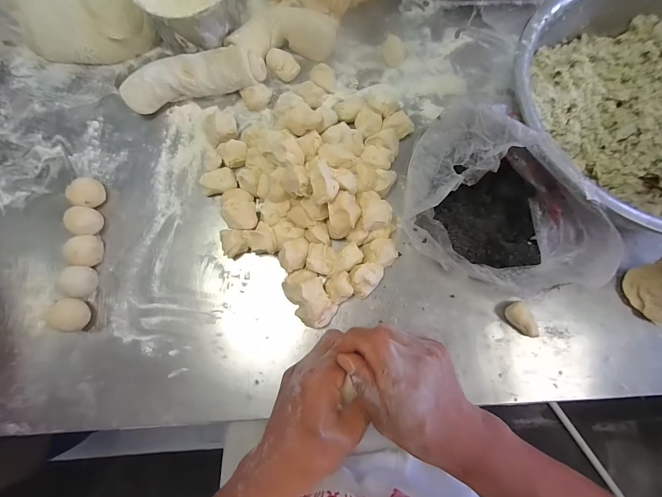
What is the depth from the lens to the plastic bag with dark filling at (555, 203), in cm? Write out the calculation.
Edge pixels: (413, 147), (611, 279)
Real span across the view ~ 30.6 cm
Apparent span = sqrt((611 - 413)**2 + (279 - 147)**2) = 238 px
Focal length ~ 320 px
Distance = focal length * real span / apparent span = 320 * 30.6 / 238 = 41.1 cm
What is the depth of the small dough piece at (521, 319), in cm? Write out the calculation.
Edge pixels: (510, 303), (537, 337)
Real span across the view ~ 5.8 cm
Apparent span = sqrt((537 - 510)**2 + (337 - 303)**2) = 43 px
Distance = focal length * real span / apparent span = 320 * 5.8 / 43 = 43.2 cm
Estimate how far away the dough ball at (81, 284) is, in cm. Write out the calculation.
Edge pixels: (58, 282), (98, 282)
Real span across the view ~ 5.6 cm
Apparent span = 98 - 58 = 40 px
Distance = focal length * real span / apparent span = 320 * 5.6 / 40 = 44.8 cm
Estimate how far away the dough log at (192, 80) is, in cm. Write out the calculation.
Edge pixels: (121, 96), (262, 58)
Real span across the view ~ 22.9 cm
Apparent span = sqrt((262 - 121)**2 + (96 - 58)**2) = 146 px
Distance = focal length * real span / apparent span = 320 * 22.9 / 146 = 50.2 cm
